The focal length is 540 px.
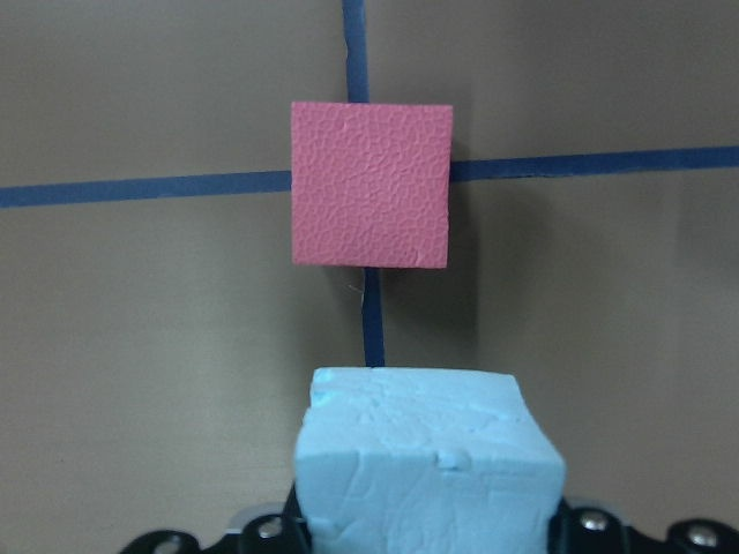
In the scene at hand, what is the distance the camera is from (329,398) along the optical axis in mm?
142

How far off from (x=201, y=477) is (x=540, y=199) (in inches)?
8.80

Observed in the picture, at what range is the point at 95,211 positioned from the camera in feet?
0.859

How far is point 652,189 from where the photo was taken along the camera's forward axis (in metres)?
0.257

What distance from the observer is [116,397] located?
0.903ft

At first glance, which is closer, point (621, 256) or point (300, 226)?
point (300, 226)

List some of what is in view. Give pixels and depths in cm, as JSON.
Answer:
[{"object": "held block", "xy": [428, 463], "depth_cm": 11.9}, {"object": "pink cube", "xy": [371, 186], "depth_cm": 19.8}]

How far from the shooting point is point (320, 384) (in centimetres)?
14.9

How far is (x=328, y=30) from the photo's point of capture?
9.80 inches

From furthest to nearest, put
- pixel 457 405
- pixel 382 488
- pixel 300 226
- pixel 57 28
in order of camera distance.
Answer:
1. pixel 57 28
2. pixel 300 226
3. pixel 457 405
4. pixel 382 488

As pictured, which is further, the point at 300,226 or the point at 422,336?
the point at 422,336

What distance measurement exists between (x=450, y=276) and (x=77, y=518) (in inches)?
9.28

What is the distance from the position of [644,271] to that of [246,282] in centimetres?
19.6

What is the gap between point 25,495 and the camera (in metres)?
0.283

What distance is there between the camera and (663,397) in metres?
0.271

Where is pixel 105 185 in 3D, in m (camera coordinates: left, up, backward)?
(0.130, 0.046, -0.260)

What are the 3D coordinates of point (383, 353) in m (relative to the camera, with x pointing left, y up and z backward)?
(-0.006, -0.038, -0.270)
